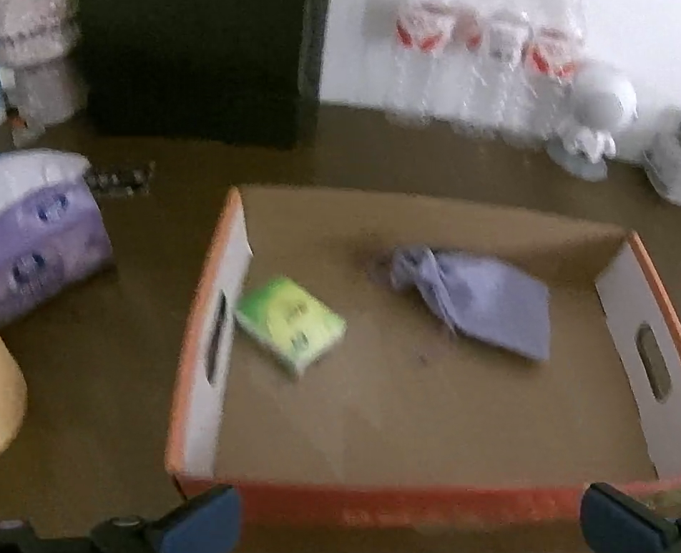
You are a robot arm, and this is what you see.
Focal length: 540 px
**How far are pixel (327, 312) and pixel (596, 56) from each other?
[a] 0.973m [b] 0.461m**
[b]

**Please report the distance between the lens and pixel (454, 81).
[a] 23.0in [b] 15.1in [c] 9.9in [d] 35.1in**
[a]

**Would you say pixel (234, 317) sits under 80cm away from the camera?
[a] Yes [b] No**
[a]

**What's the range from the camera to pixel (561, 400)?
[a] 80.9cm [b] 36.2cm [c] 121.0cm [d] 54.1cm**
[b]

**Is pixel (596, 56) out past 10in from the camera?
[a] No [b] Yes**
[b]

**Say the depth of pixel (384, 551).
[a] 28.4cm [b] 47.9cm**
[a]

